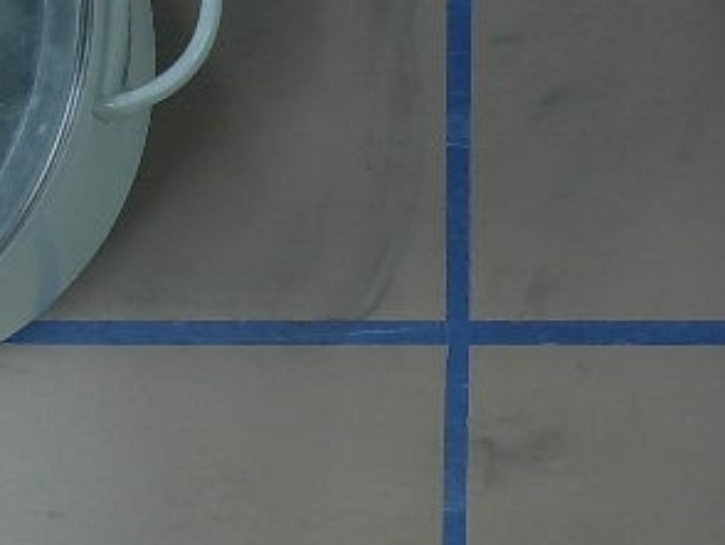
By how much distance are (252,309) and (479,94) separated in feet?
0.42

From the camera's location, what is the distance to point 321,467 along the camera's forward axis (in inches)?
18.45

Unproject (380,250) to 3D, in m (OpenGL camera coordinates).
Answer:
(0.007, 0.009, -0.471)

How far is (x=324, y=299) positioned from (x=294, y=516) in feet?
0.30

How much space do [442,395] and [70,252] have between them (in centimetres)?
16.3

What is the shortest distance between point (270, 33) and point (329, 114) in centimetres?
4.0

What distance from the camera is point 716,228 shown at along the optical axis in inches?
18.78

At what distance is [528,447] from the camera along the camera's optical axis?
473 millimetres

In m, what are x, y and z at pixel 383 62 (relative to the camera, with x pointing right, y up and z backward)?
(0.008, 0.084, -0.472)

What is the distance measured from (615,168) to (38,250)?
235 millimetres

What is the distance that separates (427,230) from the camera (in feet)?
1.55

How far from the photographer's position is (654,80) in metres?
0.48

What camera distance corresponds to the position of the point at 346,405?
47.0 centimetres

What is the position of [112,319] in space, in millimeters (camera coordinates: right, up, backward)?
(-103, -19, -466)

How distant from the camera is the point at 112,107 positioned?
0.35 m

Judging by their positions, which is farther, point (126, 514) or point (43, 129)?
point (126, 514)

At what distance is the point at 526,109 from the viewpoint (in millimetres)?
474

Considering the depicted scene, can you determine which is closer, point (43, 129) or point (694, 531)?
point (43, 129)

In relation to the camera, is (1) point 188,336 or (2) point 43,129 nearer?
(2) point 43,129

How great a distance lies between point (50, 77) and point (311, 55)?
15.2cm

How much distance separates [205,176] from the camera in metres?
0.47
